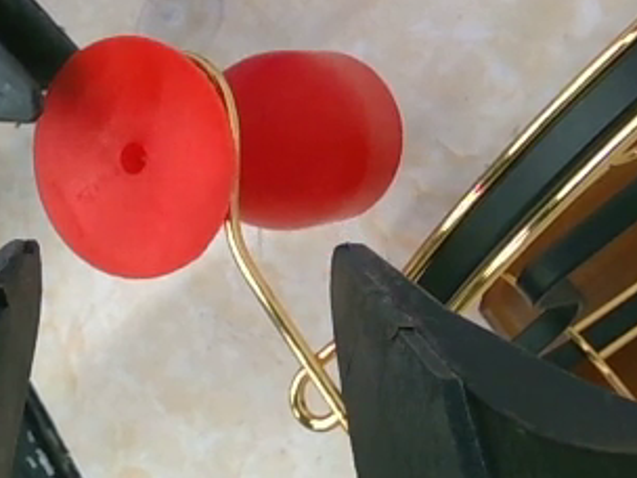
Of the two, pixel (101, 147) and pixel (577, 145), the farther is pixel (101, 147).
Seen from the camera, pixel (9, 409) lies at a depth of 12cm.
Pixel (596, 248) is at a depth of 25cm.
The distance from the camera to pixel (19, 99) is 22cm.
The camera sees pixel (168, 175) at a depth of 24cm.
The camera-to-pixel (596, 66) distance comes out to 18cm.
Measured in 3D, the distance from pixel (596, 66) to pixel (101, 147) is 14cm.
